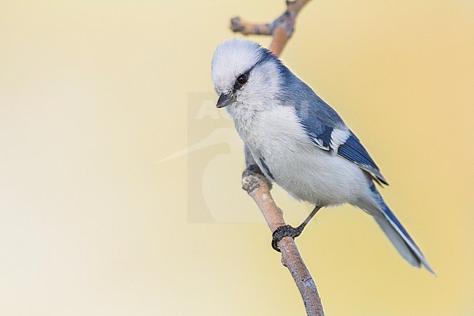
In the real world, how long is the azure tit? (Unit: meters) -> 0.123
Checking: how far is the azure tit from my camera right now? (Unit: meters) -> 0.337
